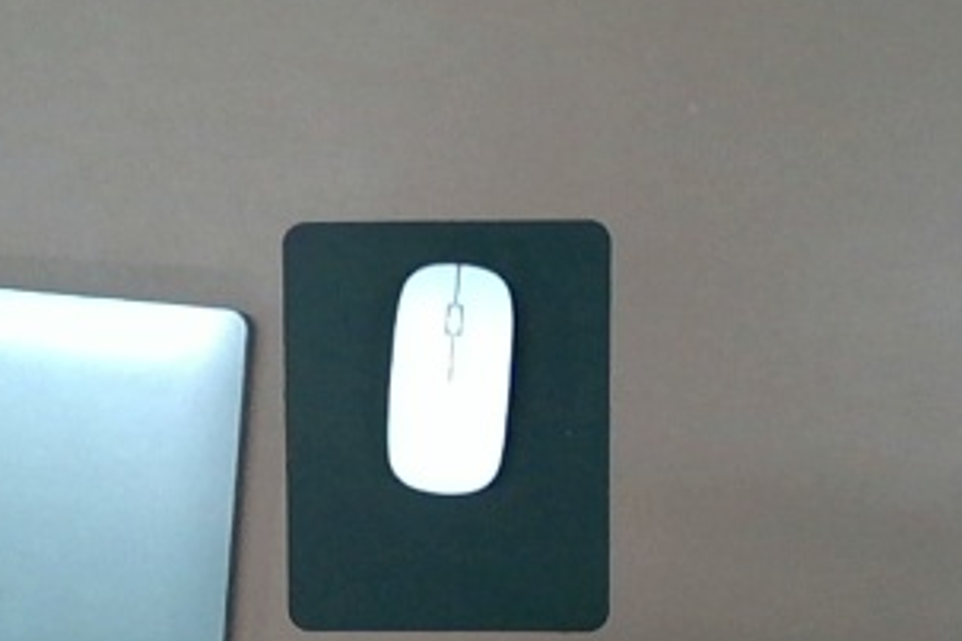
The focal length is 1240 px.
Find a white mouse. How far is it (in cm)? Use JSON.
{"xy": [452, 318], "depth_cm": 60.6}
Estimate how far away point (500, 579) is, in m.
0.634
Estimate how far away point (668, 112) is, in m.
0.615
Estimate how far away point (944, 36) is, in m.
0.609
